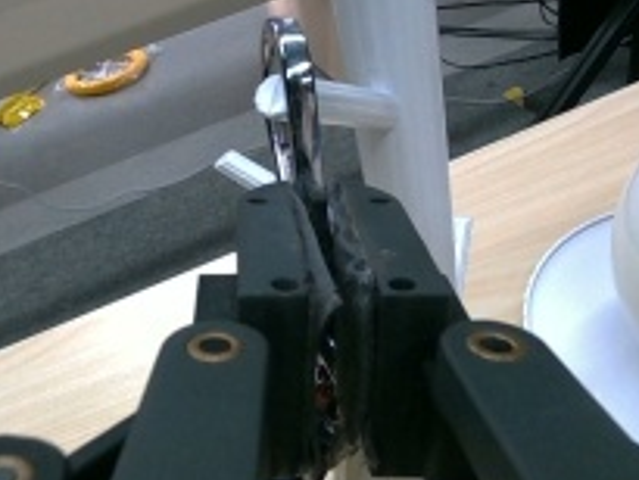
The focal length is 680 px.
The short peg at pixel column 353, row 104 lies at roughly 0.136 m from the camera.
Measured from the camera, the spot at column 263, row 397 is 0.065 m away.
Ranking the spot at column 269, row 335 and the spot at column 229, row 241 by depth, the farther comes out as the spot at column 229, row 241.
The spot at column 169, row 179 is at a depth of 1.702 m.
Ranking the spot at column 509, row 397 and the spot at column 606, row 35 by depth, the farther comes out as the spot at column 606, row 35.
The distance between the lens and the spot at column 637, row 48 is 1.551 m.
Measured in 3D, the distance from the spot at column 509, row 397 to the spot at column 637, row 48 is 1.697 m.
